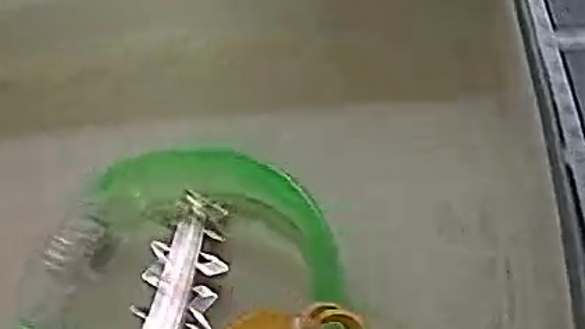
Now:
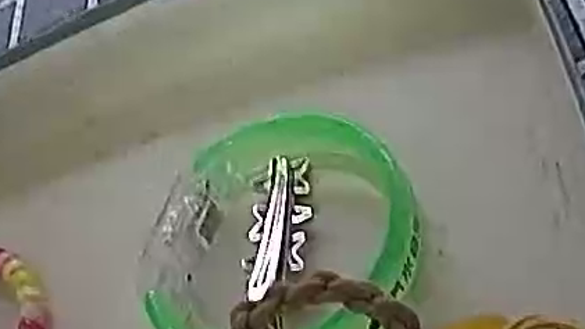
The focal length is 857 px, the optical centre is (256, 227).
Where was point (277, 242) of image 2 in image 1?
[177, 292]
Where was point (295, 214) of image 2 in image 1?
[204, 263]
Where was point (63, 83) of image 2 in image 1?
out of view
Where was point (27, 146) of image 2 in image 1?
out of view
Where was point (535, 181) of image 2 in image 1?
[482, 279]
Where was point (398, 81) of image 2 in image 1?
[347, 127]
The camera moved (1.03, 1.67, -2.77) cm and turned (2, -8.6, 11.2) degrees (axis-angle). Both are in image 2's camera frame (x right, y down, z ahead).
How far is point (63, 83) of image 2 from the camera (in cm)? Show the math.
Same point in image 1: out of view, so can't triangulate
Depth ≈ 29.2 cm
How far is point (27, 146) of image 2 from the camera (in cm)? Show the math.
Same point in image 1: out of view, so can't triangulate
Depth ≈ 30.6 cm
